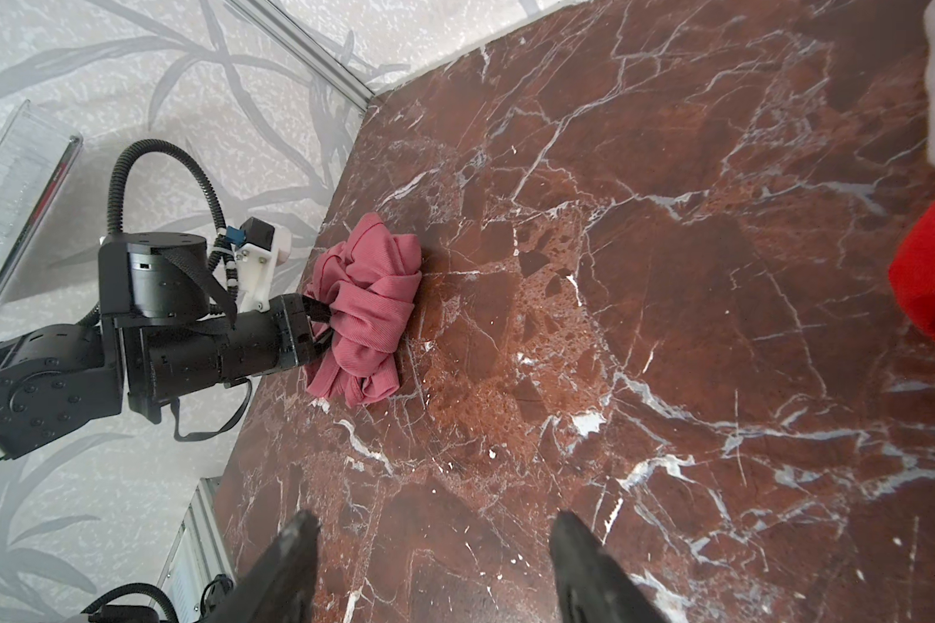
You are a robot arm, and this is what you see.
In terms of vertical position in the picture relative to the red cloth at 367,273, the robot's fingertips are further down.
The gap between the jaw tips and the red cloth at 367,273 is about 32.5 cm.
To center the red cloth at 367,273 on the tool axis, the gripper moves 5.9 cm to the left and 7.1 cm down.
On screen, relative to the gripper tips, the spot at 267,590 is lower.
